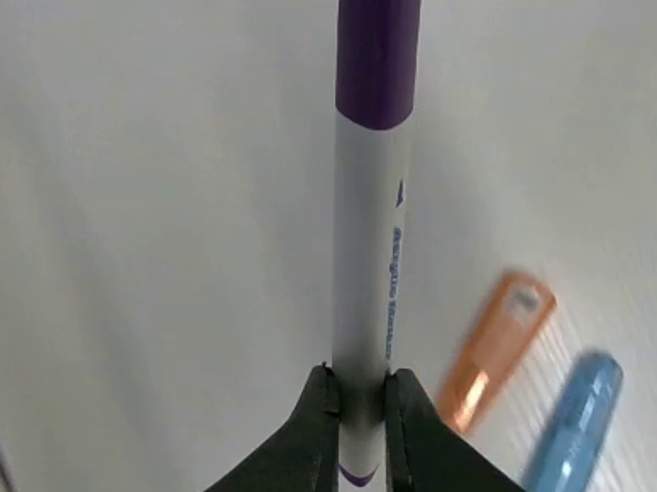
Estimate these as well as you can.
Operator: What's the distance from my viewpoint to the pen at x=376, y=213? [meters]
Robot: 0.120 meters.
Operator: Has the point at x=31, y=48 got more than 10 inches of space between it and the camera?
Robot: Yes.
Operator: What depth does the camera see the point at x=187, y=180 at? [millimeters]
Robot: 354 millimeters.
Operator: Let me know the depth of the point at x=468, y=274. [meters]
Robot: 0.321 meters.
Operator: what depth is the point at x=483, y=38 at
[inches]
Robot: 12.8 inches.
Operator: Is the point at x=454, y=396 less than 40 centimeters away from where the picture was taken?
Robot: Yes.
